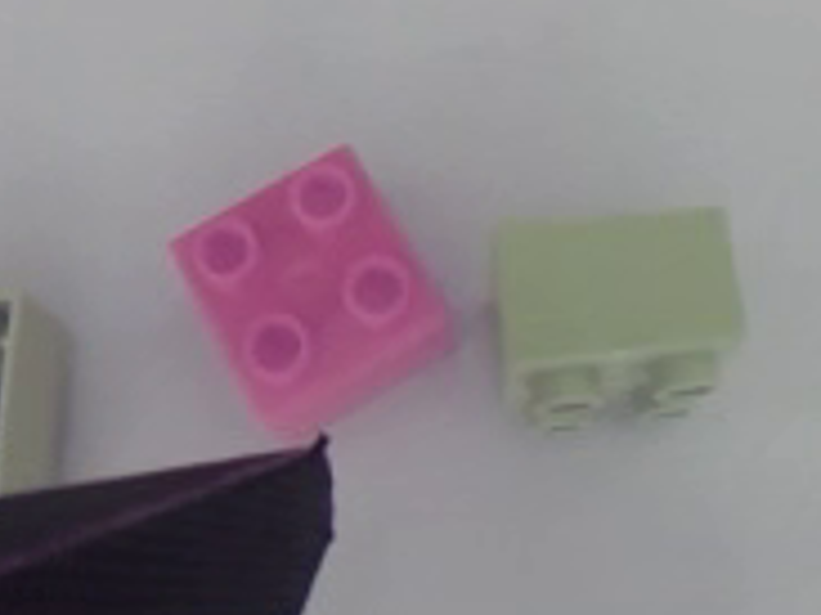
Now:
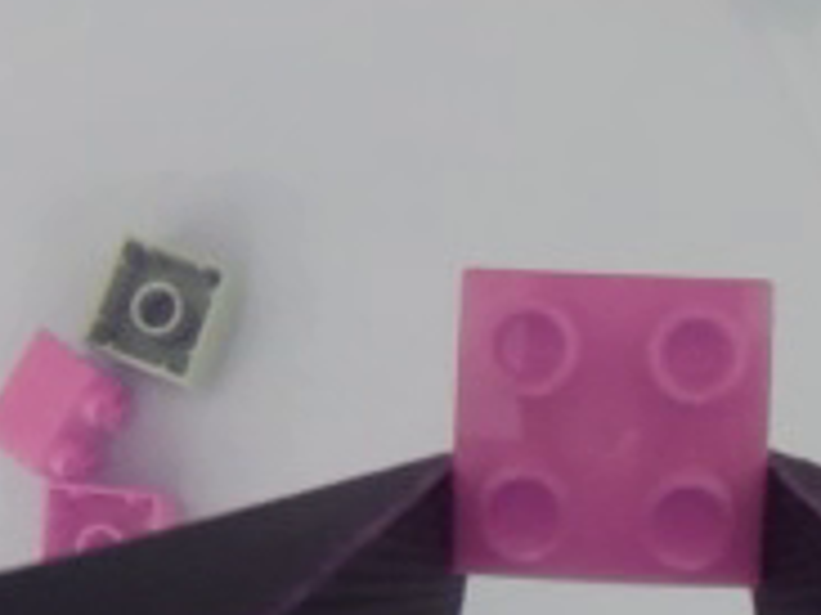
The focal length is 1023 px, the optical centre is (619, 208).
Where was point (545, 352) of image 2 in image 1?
moved
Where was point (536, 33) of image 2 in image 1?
out of view
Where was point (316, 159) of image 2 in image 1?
[159, 109]
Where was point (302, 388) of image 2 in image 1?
hidden
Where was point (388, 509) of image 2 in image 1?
on the gripper
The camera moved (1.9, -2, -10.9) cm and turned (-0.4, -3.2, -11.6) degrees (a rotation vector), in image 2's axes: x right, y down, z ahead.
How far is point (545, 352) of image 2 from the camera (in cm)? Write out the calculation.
Same point in image 1: it moved, so can't triangulate
Depth ≈ 9.7 cm
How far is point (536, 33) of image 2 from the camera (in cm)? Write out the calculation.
Same point in image 1: out of view, so can't triangulate
Depth ≈ 30.2 cm
